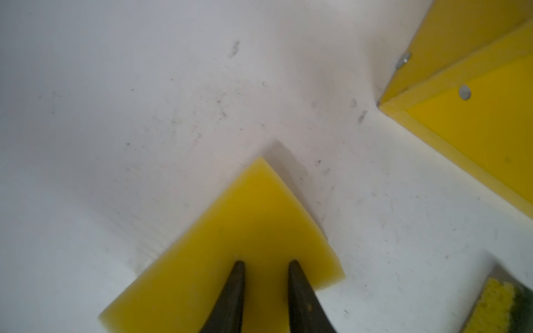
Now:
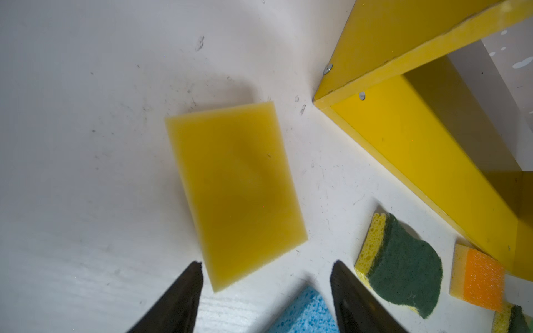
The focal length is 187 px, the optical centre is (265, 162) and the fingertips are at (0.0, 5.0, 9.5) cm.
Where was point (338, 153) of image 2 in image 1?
[419, 177]
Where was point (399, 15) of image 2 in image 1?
out of view
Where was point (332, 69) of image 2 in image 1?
[410, 59]
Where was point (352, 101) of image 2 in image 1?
[442, 100]
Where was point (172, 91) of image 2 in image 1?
[201, 102]
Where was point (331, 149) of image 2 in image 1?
[405, 172]
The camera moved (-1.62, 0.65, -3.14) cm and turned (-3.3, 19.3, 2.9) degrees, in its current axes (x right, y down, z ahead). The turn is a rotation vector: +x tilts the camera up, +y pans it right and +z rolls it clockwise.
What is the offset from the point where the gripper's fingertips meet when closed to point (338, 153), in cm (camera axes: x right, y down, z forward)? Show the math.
Same point in image 1: (419, 177)
Lens distortion: small
Corrected for the turn = (419, 177) rotated by (3.3, -19.3, -2.9) degrees = (334, 159)
Parallax in y = 159 - 153 = 6 px, too small to triangulate
Depth ≈ 19.3 cm
Right of the camera = (x - centre x) * depth / focal length = (338 - 265) * 19.3 / 187 = 7.5 cm
Down from the camera = (y - centre y) * depth / focal length = (153 - 162) * 19.3 / 187 = -0.9 cm
Offset = (right, down, depth) - fingertips = (7.5, -0.9, 19.3) - (0.0, 5.0, 9.5) = (7.5, -5.9, 9.8) cm
Is that point where the fingertips would close? no
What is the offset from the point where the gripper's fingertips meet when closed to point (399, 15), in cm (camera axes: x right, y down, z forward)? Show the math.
Same point in image 1: out of view, so can't triangulate
Depth ≈ 12.8 cm
Right of the camera ≈ 9.2 cm
Down from the camera ≈ -9.5 cm
Offset = (right, down, depth) - fingertips = (9.2, -9.5, 12.8) - (0.0, 5.0, 9.5) = (9.2, -14.5, 3.3) cm
Is that point where the fingertips would close? no
